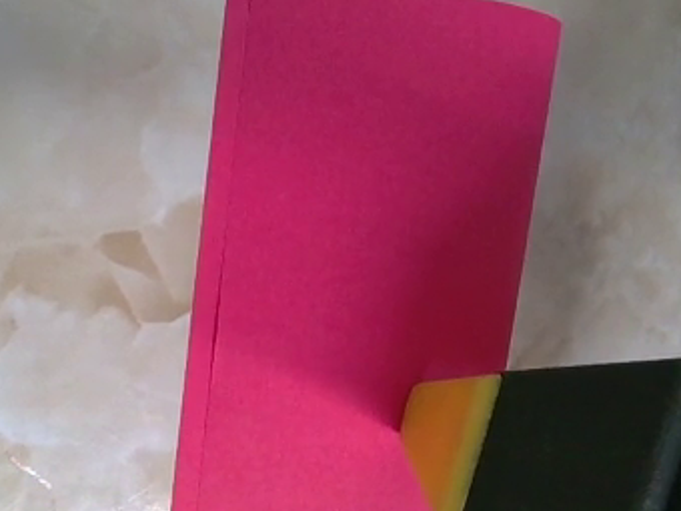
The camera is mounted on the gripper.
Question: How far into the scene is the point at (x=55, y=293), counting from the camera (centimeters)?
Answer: around 15.0 cm

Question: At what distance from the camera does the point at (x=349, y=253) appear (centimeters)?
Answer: around 20.2 cm

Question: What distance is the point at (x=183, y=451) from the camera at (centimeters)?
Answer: around 17.5 cm

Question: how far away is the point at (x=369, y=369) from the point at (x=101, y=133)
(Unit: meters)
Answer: around 0.097 m

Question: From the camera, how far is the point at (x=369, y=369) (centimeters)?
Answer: around 21.2 cm

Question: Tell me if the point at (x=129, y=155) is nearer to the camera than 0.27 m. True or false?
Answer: true

